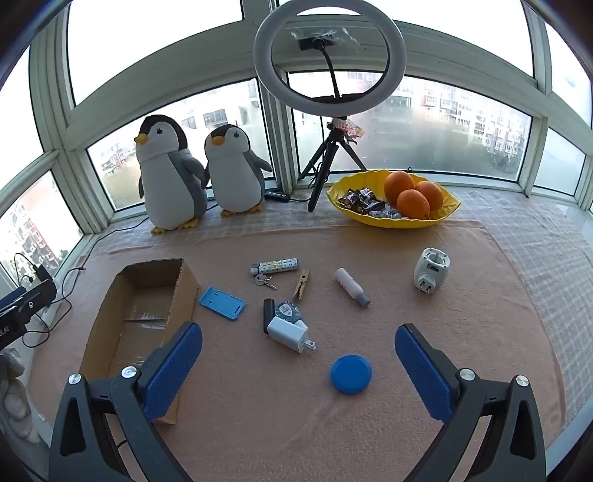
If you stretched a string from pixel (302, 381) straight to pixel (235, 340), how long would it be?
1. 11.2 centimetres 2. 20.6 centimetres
1. 11.2 centimetres
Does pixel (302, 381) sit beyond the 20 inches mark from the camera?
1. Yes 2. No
2. No
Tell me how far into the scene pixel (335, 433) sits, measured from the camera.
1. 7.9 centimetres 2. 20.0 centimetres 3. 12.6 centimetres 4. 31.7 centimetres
2. 20.0 centimetres
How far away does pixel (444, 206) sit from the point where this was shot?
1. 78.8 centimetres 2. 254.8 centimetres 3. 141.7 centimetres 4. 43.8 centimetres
4. 43.8 centimetres
